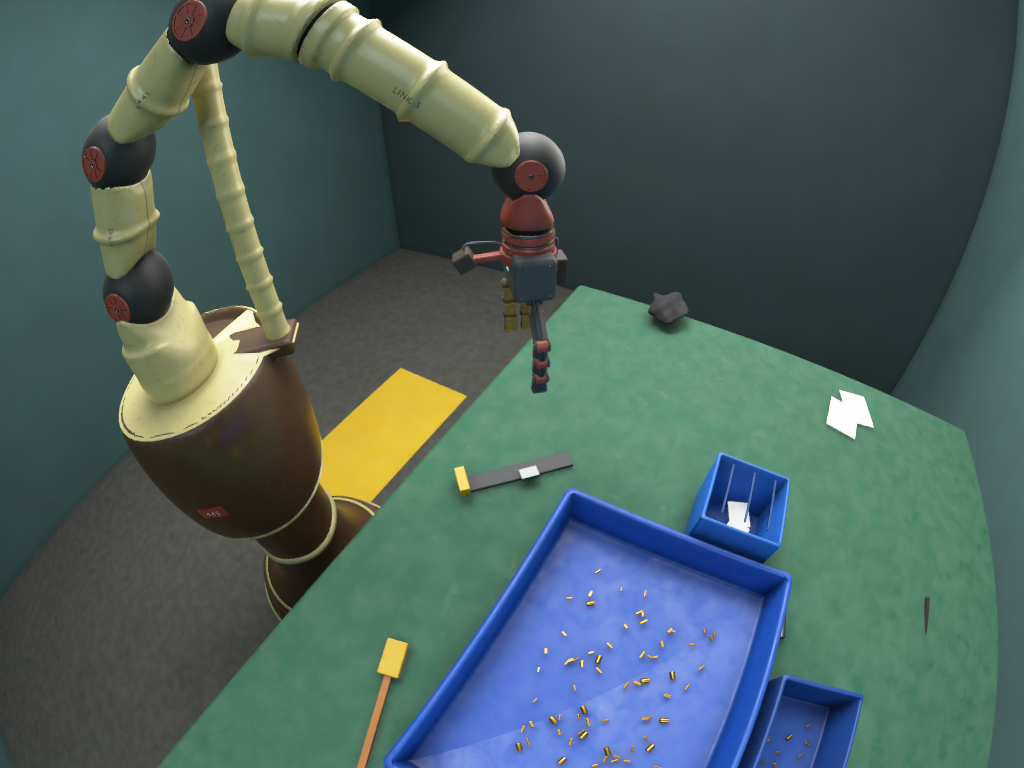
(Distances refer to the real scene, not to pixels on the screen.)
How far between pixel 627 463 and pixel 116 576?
2.137 meters

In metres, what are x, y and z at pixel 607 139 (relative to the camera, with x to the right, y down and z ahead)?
(0.498, -1.275, 1.923)

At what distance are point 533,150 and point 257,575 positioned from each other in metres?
1.634

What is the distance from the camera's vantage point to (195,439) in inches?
20.63

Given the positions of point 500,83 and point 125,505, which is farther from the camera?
point 500,83

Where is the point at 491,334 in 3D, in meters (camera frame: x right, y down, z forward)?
(-0.113, -0.272, 2.319)

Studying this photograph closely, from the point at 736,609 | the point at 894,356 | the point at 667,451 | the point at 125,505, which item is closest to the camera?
the point at 736,609

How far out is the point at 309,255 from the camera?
97.57 inches

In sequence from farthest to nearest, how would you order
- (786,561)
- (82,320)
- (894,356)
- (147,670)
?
1. (894,356)
2. (82,320)
3. (147,670)
4. (786,561)

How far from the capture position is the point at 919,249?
4.298ft

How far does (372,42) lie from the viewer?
29.8cm

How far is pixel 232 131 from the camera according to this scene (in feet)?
5.393

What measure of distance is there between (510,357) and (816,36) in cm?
221.1

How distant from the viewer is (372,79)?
32.2 cm

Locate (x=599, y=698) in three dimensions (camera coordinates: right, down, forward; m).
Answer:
(0.123, 0.442, 0.473)

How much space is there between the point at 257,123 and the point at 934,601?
10.582 feet

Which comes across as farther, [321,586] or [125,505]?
[125,505]

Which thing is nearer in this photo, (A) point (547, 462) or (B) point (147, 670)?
(A) point (547, 462)

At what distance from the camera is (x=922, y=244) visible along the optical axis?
4.221 ft

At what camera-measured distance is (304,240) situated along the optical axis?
2.396 meters

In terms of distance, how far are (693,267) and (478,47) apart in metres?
1.756

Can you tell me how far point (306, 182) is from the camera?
2.225 meters

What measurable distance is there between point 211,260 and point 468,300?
157.4 centimetres
